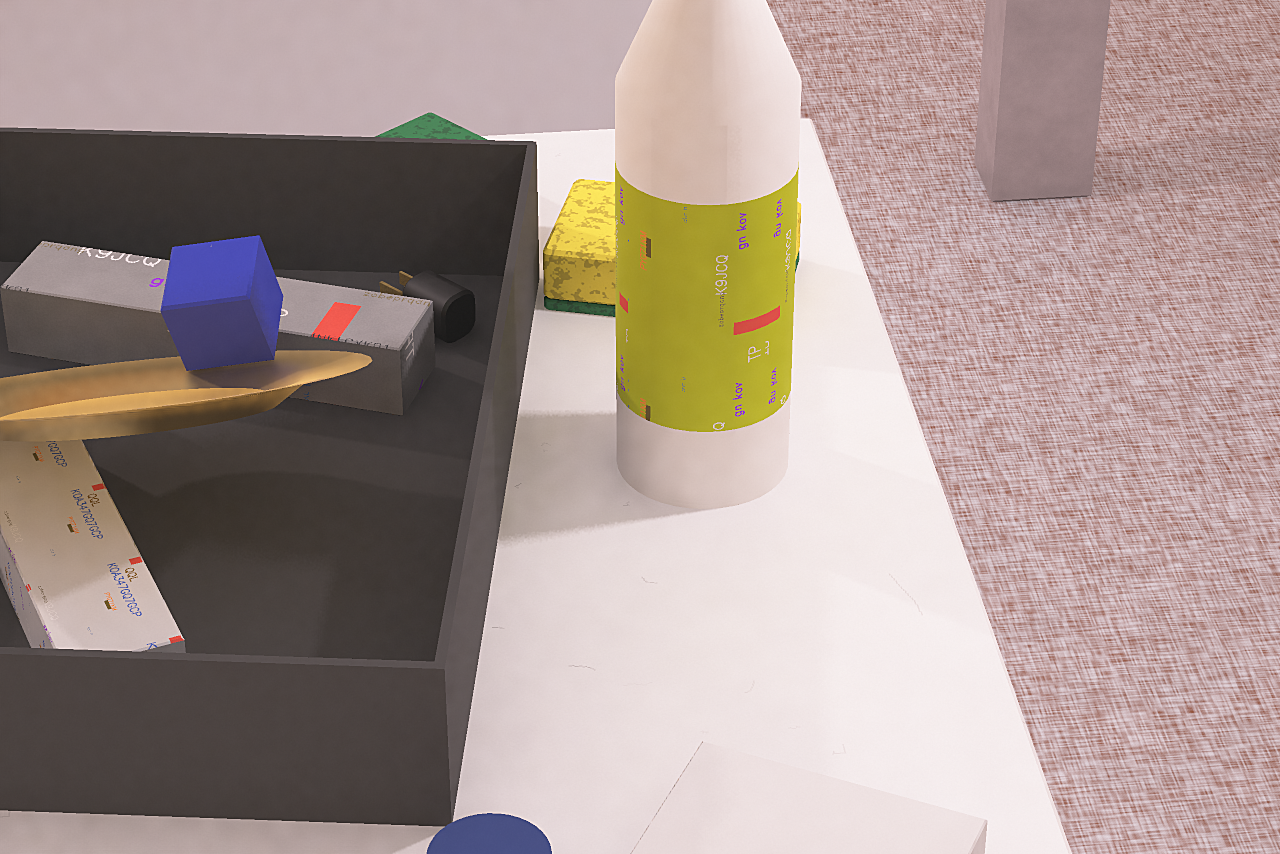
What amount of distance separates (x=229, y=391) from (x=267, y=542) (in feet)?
0.216

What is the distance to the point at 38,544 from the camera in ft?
3.856

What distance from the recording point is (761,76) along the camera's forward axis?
1166 mm

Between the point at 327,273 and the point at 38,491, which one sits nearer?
the point at 38,491

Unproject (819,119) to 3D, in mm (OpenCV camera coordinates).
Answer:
(188, -322, 3072)

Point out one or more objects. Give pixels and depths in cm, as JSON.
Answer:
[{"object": "charger", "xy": [445, 300], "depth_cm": 135.8}, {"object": "plate", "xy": [155, 390], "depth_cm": 125.8}]

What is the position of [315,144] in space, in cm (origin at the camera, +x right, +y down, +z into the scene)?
(-15.4, -13.4, 138.8)

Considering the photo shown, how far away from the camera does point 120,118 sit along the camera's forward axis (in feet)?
5.891

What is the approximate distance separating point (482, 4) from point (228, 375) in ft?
1.900

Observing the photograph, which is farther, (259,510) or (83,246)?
(83,246)

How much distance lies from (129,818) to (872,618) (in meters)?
0.312

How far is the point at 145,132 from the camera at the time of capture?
4.569 feet

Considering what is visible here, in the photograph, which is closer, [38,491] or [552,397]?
[38,491]

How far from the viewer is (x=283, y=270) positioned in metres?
1.427

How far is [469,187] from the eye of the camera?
4.583 ft

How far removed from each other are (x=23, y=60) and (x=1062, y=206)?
4.584ft

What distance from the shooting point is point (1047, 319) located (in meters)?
2.740

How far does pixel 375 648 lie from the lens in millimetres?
1180
